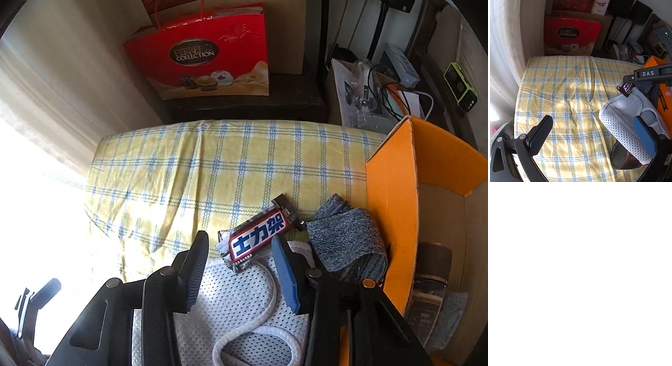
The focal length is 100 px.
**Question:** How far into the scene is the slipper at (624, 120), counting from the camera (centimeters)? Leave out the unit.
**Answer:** 15.4

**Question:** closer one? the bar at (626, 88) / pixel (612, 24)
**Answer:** bar at (626, 88)

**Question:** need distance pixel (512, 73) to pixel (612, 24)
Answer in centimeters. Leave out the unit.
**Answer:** 74.0

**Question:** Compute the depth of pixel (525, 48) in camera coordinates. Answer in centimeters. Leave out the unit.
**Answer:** 21.9

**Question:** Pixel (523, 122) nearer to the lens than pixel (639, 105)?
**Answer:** Yes

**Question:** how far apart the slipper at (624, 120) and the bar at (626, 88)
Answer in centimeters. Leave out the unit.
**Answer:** 10.1

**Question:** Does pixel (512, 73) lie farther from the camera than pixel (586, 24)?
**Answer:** No

